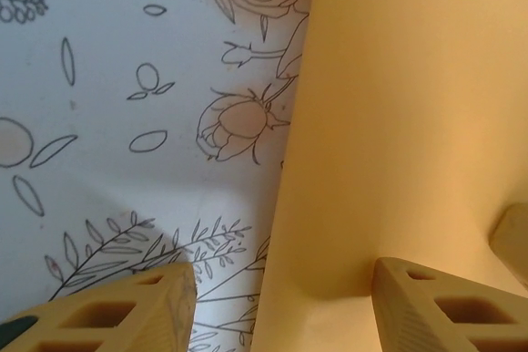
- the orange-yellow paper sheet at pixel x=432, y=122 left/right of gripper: Right
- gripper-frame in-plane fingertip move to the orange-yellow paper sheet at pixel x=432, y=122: Right 3.7 centimeters / up 3.8 centimeters
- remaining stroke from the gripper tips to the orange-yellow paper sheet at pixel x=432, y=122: 1.3 centimeters
